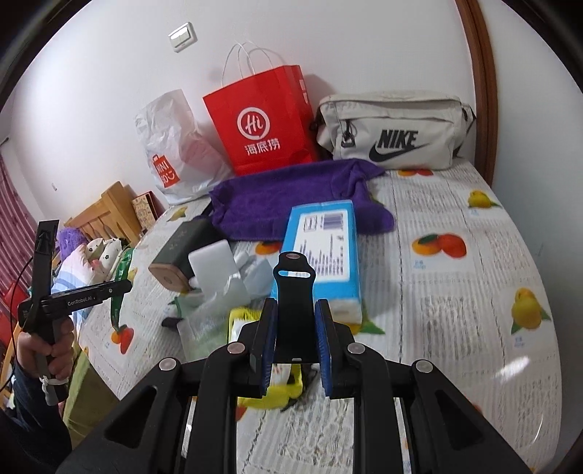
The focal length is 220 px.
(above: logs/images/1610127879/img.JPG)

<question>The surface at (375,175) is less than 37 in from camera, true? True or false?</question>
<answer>true</answer>
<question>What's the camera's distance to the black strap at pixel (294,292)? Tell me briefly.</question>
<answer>About 4.6 in from the camera.</answer>
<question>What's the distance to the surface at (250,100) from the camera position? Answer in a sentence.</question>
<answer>It's roughly 16.9 in from the lens.</answer>
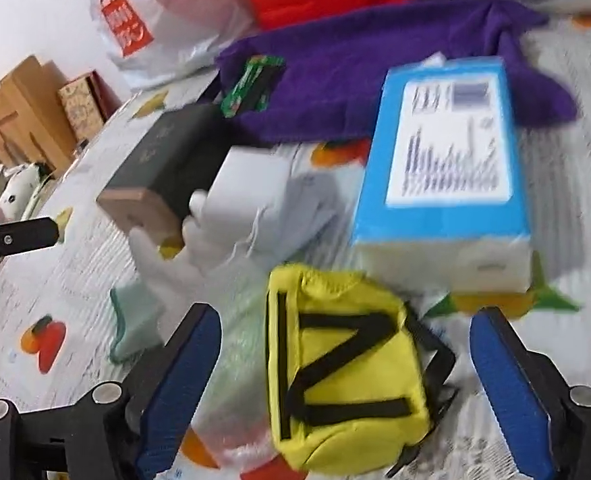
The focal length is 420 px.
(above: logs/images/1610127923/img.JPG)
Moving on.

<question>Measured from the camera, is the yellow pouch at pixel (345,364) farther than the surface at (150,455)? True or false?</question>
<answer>true</answer>
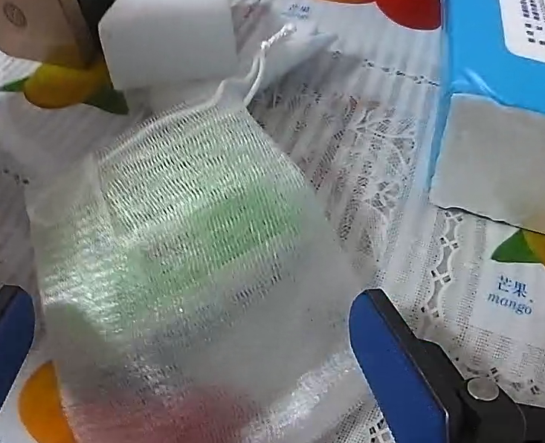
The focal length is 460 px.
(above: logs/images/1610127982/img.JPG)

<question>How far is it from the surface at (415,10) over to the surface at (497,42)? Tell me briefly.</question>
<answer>About 4.5 in, straight-line.</answer>
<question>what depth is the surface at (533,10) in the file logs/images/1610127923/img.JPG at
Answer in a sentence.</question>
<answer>The depth is 13.8 in.</answer>
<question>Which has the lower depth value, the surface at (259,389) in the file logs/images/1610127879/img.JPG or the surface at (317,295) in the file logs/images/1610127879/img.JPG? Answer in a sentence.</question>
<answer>I'd say the surface at (259,389) in the file logs/images/1610127879/img.JPG.</answer>
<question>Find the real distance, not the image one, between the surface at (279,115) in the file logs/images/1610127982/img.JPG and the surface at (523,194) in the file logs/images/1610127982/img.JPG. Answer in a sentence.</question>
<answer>It's about 4.0 in.</answer>
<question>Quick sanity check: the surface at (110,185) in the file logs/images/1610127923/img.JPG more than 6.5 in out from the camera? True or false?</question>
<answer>true</answer>
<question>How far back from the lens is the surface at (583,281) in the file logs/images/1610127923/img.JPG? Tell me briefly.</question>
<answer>Somewhere near 7.5 in.</answer>
